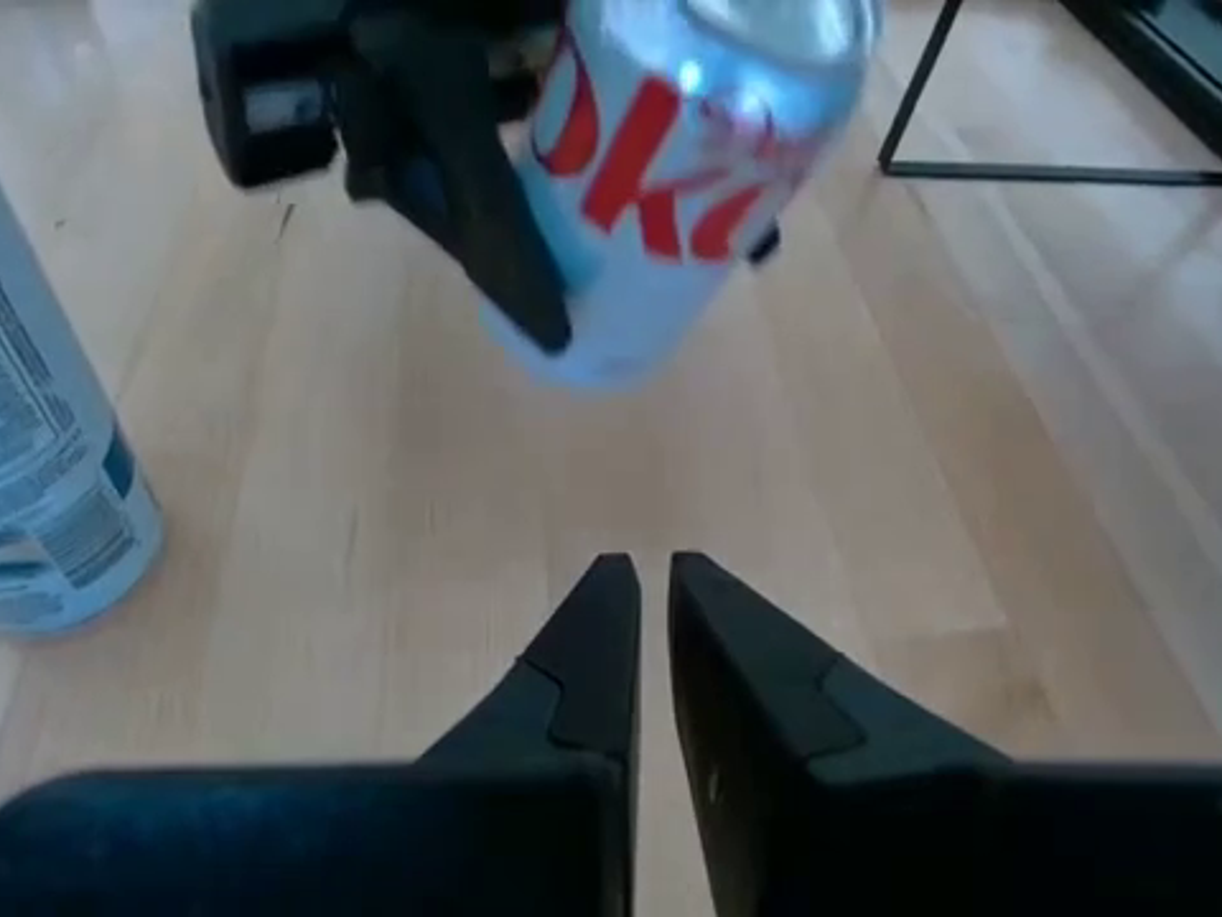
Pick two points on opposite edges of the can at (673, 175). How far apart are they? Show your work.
True size ≈ 5.0 cm
Endpoints: (529, 125), (777, 212)
Size in the image = sqrt((777 - 529)^2 + (212 - 125)^2) = 263 px
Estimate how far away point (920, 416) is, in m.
0.30
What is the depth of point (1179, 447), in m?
0.30
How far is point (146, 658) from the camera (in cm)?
22.0
